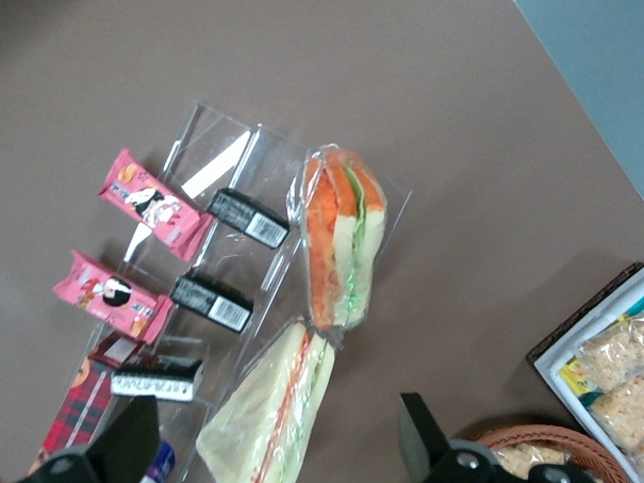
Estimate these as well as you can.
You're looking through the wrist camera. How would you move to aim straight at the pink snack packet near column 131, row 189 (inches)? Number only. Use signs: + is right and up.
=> (-6.9, +3.5)
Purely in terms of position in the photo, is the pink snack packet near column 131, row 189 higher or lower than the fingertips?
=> higher
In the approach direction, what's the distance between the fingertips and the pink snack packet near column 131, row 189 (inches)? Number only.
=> 11.2
